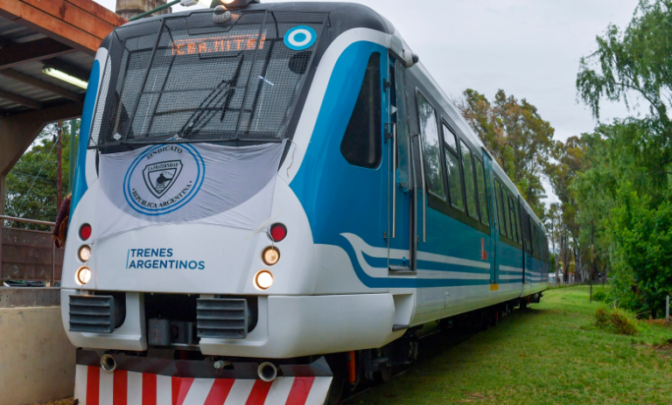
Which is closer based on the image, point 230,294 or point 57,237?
point 230,294

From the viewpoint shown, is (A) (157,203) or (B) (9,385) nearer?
(A) (157,203)

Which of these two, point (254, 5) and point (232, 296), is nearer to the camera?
point (232, 296)

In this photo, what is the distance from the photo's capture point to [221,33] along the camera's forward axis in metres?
5.41

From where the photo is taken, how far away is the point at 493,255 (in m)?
10.6

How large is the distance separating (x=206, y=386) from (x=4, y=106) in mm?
8483

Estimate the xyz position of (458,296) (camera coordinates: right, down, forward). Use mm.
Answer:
(1390, 1066, 7656)

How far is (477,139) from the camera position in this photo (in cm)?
1055

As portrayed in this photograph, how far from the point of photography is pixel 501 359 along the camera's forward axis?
962 centimetres

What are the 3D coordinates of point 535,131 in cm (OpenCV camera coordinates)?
(1419, -503, 4772)

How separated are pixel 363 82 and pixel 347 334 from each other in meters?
1.95

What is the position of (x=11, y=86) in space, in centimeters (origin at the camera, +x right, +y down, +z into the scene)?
(-502, -180, 1042)

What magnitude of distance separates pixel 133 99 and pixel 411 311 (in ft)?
9.47

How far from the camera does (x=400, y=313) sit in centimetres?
564

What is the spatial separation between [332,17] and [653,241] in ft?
57.7

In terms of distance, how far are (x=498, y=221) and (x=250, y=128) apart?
754 centimetres

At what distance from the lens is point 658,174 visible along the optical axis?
23.7m

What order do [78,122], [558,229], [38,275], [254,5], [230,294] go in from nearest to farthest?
[230,294] < [254,5] < [38,275] < [78,122] < [558,229]

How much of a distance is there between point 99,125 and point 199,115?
0.97 meters

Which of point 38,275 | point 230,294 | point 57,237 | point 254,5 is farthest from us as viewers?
point 38,275

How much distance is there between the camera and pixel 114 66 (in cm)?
567

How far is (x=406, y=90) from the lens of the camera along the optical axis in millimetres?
6078

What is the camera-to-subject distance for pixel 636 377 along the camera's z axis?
8.39 m
